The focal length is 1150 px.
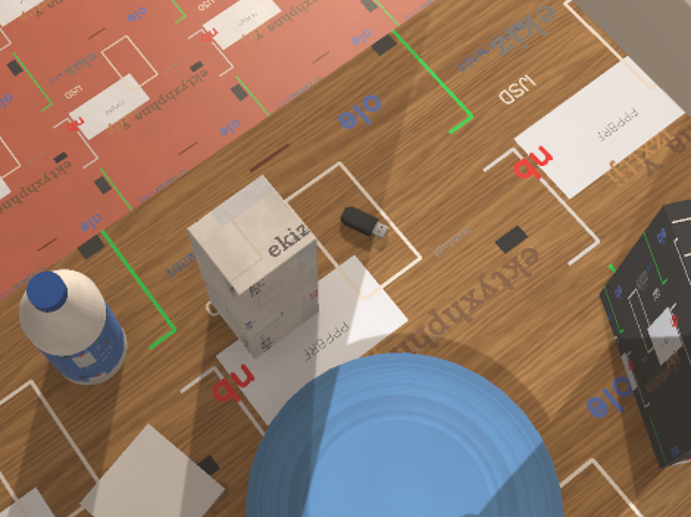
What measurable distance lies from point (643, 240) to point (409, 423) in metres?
0.262

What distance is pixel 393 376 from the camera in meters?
1.036

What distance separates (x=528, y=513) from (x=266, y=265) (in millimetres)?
325

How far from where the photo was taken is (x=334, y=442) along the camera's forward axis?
1026mm

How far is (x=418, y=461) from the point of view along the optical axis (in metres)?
1.023

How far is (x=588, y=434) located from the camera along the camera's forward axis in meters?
1.038

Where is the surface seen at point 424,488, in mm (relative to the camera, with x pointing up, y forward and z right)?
(-199, 1016, 67)

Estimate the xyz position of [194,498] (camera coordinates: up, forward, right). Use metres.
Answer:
(-0.210, 1.010, -0.132)

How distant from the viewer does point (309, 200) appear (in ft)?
3.633

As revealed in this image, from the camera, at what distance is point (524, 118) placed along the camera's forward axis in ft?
3.736

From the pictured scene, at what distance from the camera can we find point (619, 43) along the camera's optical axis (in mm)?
1473

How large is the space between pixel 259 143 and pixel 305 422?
282 millimetres

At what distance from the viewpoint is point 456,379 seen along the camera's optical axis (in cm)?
103.3

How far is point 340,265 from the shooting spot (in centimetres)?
108.6

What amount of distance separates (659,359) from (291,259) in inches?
12.44

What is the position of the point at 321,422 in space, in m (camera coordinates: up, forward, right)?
(-0.145, 1.026, -0.022)
